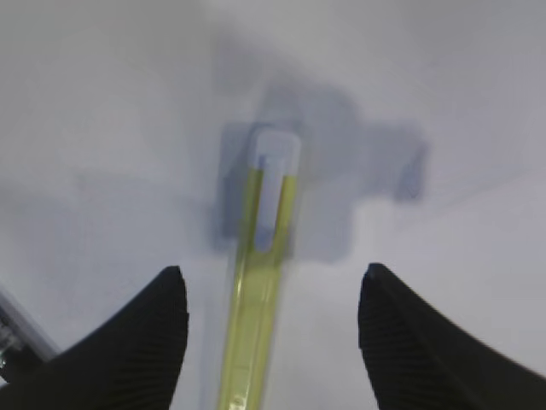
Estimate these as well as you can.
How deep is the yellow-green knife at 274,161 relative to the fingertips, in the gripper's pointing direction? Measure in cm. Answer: 1.4 cm.
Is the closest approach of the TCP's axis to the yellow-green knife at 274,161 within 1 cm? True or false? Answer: False.
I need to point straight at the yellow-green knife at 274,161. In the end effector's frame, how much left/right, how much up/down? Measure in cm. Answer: Right 0.1 cm, up 3.0 cm.
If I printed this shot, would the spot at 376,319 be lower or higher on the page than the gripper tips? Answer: Lower.
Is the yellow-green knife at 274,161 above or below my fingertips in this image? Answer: Above.
